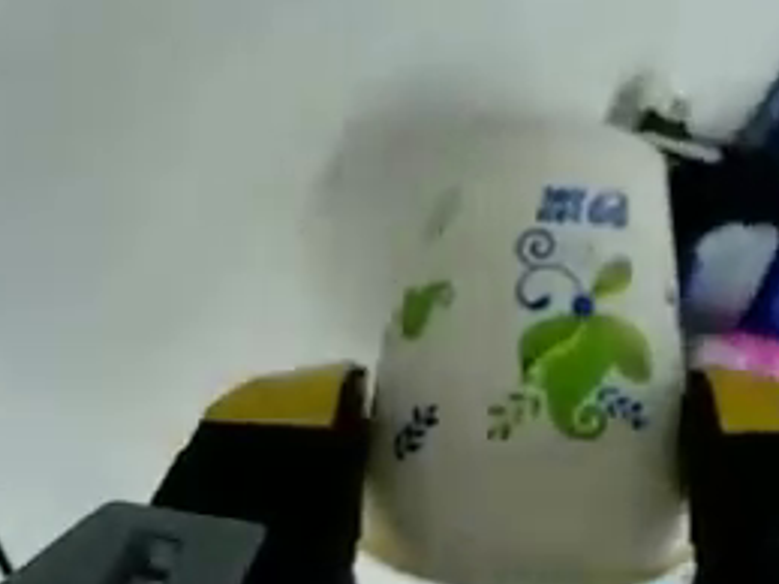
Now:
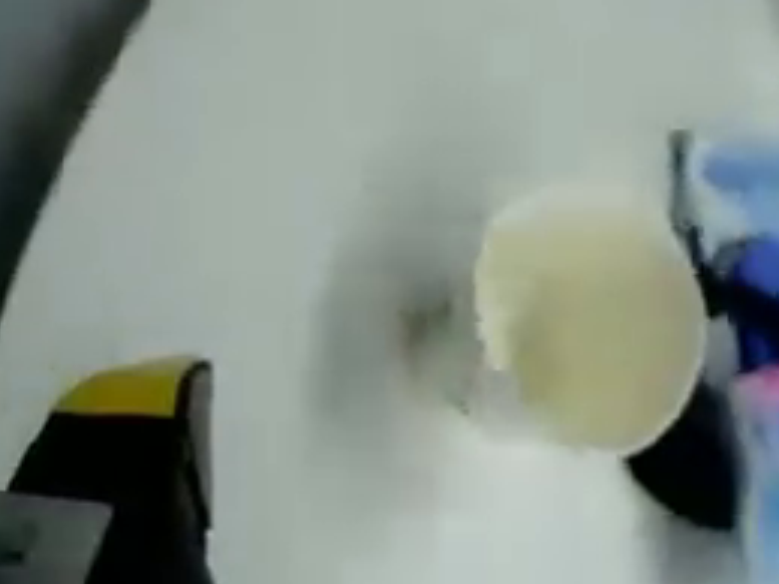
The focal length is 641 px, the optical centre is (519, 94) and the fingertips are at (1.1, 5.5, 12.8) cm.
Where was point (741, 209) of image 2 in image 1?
out of view
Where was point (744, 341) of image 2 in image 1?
[773, 274]
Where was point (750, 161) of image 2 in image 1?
out of view
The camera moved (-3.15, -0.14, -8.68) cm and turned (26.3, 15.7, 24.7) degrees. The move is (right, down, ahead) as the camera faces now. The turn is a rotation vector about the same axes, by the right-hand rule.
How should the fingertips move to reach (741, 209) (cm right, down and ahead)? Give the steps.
In image 1: out of view, so can't triangulate
Depth ≈ 30.0 cm
Right of the camera ≈ 11.0 cm
Down from the camera ≈ 5.7 cm
From the fingertips = (right, down, depth) − fingertips = (11.0, 5.7, 30.0) − (1.1, 5.5, 12.8) = (9.9, 0.2, 17.2) cm
Is that point where the fingertips would close? no
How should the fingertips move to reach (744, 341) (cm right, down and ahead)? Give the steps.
In image 1: (773, 274)
Lens distortion: too large to triangulate
Depth ≈ 25.4 cm
Right of the camera ≈ 9.9 cm
Down from the camera ≈ 10.9 cm
From the fingertips = (right, down, depth) − fingertips = (9.9, 10.9, 25.4) − (1.1, 5.5, 12.8) = (8.8, 5.4, 12.6) cm
Is that point where the fingertips would close? no
